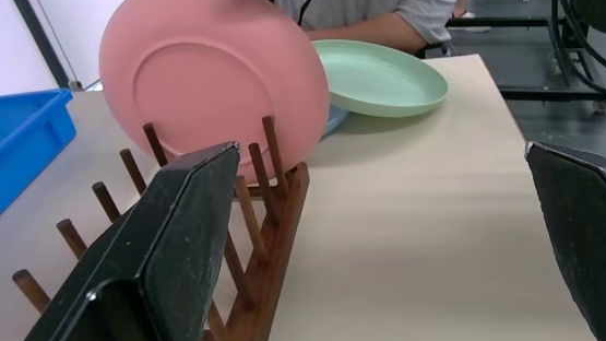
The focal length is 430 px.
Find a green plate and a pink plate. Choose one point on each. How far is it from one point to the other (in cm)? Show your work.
Green plate: pixel (375, 80), depth ≈ 58.9 cm
Pink plate: pixel (202, 58), depth ≈ 33.3 cm
Gap across the image ≈ 15.1 cm
Depth gap = 58.9 - 33.3 = 25.6 cm
Total distance = √(gap across the image² + depth gap²) = √(15.1² + 25.6²) = 29.7 cm
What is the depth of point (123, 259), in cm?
6.1
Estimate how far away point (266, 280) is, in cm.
31.3
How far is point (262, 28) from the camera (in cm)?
32.2
